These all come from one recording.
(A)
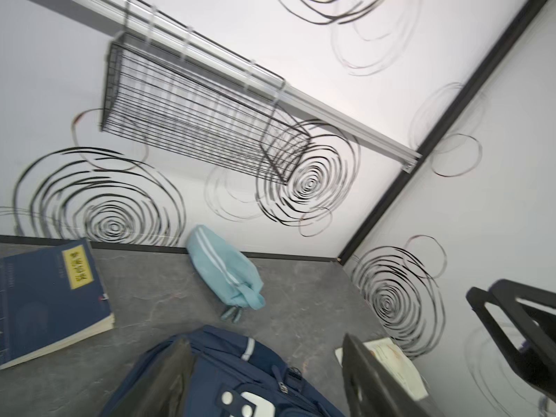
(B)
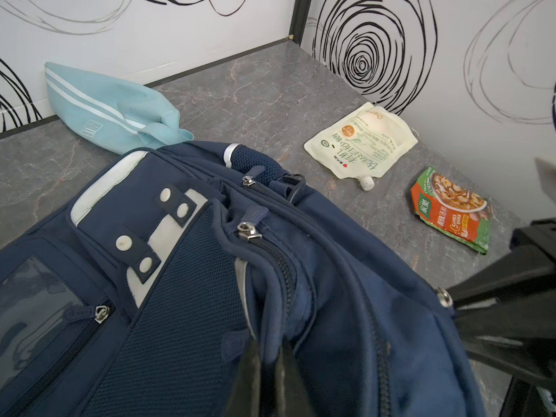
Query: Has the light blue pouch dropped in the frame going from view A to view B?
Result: no
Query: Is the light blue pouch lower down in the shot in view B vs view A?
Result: no
